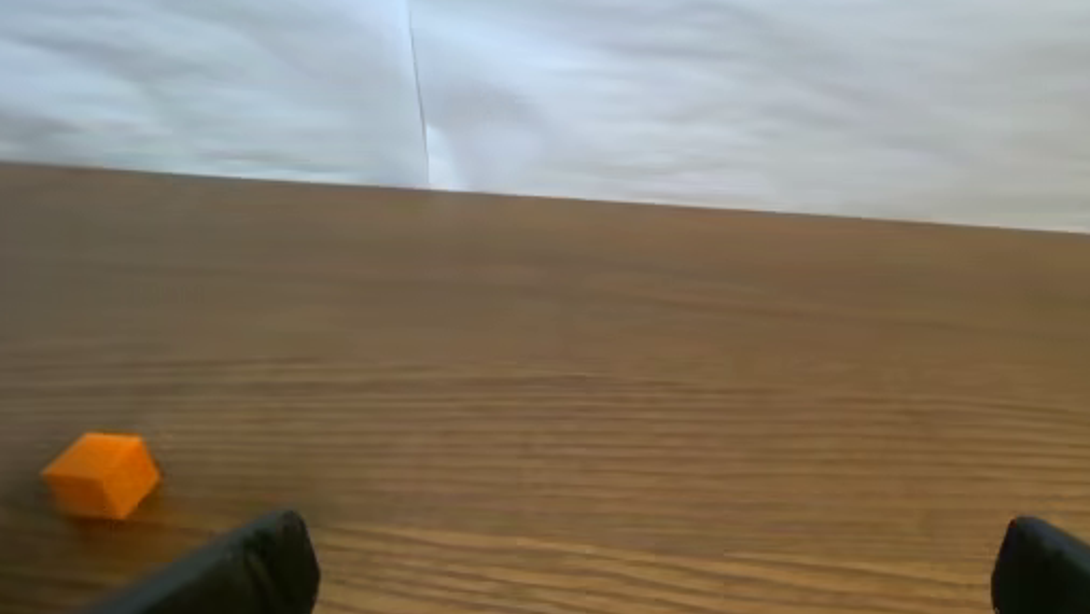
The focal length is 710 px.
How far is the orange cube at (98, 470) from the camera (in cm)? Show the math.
Actual span ≈ 4.2 cm
Edges: (72, 442), (134, 510)
Span in pixels = √((134 - 72)² + (510 - 442)²) = 92 px
Depth = focal length · actual span / span in pixels = 710 · 4.2 / 92 = 32.4 cm
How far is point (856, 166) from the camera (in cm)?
59.7
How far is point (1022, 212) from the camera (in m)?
0.61
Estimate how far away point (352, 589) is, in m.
0.29
